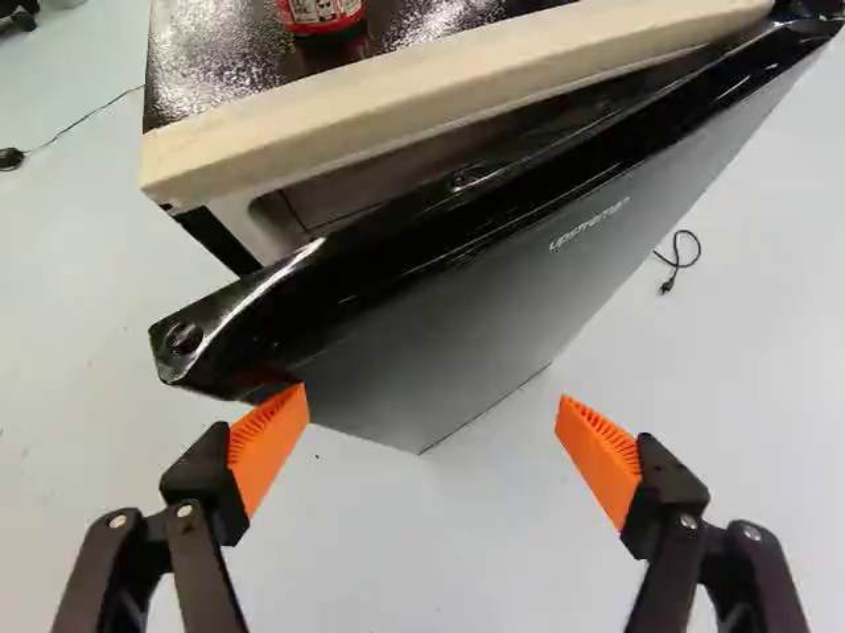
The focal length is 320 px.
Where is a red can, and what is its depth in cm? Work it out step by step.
Pixel: (304, 16)
Edges: (281, 17), (361, 17)
Size in the image = 361 - 281 = 80 px
Actual size ≈ 5.4 cm
Depth = focal length × actual size / size in the image = 320 × 5.4 / 80 = 21.6 cm
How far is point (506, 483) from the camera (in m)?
0.817
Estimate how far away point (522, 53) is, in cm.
19.2
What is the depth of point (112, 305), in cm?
109.3
